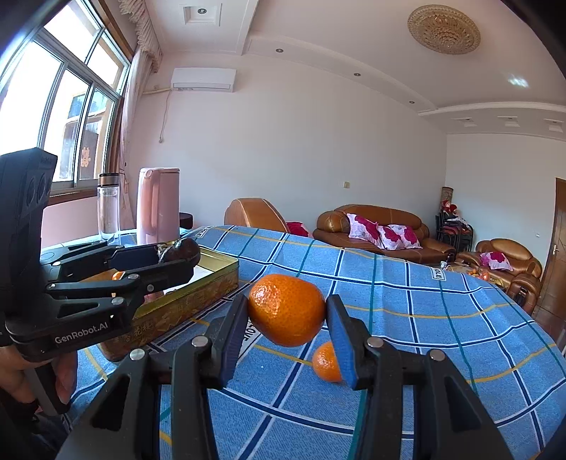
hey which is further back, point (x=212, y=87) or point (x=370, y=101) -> point (x=370, y=101)
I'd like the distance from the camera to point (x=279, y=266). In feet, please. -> about 1.6 ft
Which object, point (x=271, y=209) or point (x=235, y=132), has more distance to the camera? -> point (x=235, y=132)
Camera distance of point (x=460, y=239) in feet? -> about 9.3 ft
